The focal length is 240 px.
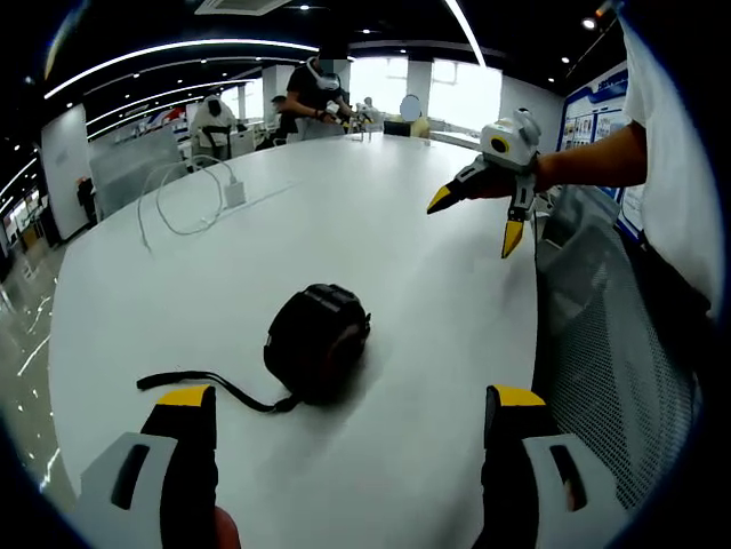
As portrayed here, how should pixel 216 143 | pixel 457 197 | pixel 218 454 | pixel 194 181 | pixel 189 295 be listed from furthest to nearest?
pixel 216 143 → pixel 194 181 → pixel 457 197 → pixel 189 295 → pixel 218 454

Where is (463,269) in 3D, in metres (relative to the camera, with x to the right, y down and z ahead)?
(0.157, -0.011, 0.343)

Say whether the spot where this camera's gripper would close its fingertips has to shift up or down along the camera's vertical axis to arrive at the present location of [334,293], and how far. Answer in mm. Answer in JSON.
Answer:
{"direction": "up", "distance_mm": 47}

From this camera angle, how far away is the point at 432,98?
13.298 feet

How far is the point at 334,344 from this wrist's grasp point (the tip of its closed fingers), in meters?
0.04

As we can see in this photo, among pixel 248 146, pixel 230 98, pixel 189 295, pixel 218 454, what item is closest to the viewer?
pixel 218 454

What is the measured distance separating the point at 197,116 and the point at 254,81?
13.962 ft

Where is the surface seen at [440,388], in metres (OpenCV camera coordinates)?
(0.076, 0.105, 0.202)

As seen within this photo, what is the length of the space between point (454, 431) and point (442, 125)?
5509 millimetres

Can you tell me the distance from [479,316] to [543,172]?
0.766 ft

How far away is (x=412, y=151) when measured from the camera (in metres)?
1.12

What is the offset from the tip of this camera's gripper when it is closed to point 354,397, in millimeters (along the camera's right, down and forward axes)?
(-8, 47, 79)

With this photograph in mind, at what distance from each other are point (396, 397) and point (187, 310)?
0.880 feet

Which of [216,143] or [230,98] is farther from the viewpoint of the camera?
[230,98]

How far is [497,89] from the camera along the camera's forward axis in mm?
3216

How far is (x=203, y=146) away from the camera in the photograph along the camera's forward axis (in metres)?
1.95

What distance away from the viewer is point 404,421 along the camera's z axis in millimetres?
178

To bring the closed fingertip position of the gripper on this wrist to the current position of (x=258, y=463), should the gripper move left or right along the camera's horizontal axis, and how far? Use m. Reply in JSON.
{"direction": "left", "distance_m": 0.083}

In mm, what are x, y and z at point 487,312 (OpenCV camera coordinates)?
(163, 46, 276)

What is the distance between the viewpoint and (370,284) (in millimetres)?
309

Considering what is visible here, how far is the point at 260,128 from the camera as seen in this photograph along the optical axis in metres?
3.83

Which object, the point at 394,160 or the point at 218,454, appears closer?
the point at 218,454

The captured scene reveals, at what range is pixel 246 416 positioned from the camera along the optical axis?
167 millimetres

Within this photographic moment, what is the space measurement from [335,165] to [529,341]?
777 millimetres

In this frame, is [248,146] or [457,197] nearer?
[457,197]

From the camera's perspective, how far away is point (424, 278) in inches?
12.71

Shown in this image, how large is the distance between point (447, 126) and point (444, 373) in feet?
17.99
